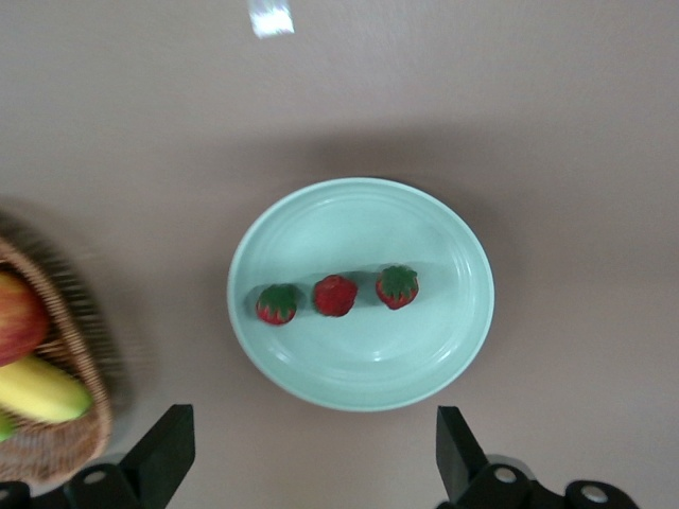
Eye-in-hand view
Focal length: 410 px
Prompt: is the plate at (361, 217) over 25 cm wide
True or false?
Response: False

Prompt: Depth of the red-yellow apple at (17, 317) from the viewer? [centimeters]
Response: 29.9 cm

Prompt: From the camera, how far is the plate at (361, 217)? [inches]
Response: 11.7 in

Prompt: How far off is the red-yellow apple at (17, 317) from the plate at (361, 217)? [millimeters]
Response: 262 mm

